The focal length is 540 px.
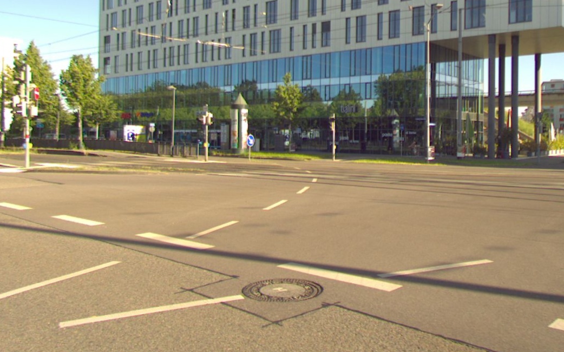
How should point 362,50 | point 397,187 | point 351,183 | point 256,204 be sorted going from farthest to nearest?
point 362,50
point 351,183
point 397,187
point 256,204

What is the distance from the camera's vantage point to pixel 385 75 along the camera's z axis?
173 feet

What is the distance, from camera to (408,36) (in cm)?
5059

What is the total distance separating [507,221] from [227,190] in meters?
7.87

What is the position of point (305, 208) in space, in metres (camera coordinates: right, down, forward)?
(0.49, 0.63, 10.95)

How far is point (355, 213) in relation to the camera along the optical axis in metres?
10.2

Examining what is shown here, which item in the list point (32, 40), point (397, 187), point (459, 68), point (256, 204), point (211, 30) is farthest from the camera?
point (211, 30)

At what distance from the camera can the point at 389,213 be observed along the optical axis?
33.7ft

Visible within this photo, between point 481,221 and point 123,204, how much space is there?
7.50m

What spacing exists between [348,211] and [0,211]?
6.89 meters

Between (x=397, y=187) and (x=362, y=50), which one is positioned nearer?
(x=397, y=187)

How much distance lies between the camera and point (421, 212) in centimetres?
1036

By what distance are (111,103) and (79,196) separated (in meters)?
55.3

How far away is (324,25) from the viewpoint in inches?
2267

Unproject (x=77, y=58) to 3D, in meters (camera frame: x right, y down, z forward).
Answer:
(-16.07, -9.06, 43.51)

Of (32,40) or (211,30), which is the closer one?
(32,40)

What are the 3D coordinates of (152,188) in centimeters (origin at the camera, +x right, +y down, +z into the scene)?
(-359, 31, 1562)

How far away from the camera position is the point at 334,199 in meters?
12.5

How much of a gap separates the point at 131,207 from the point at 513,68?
1665 inches

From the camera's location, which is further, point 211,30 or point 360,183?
point 211,30

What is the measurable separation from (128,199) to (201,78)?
61.5 meters

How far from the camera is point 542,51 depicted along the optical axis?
172 ft

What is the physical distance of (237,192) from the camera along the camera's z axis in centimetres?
1409
